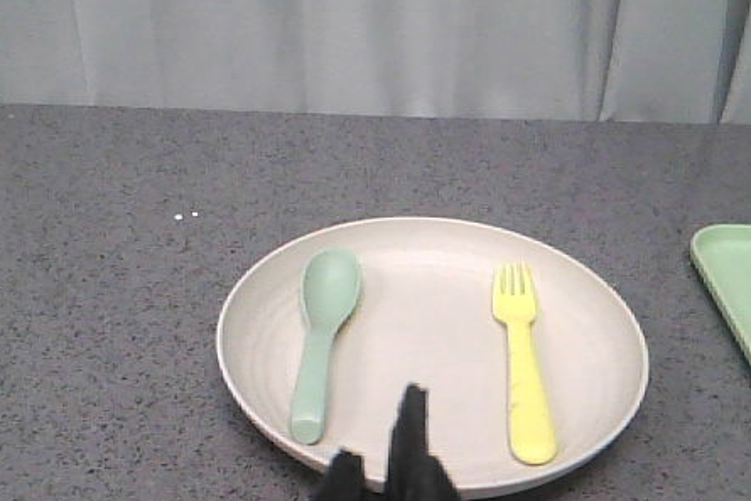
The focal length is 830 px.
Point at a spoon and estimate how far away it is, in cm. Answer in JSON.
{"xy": [331, 277], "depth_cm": 49.2}
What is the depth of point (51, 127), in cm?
68.9
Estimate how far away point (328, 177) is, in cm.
64.2
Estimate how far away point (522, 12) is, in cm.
69.0
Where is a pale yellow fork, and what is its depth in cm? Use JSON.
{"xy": [515, 307], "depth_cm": 49.2}
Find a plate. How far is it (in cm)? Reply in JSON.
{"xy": [421, 328], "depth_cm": 48.7}
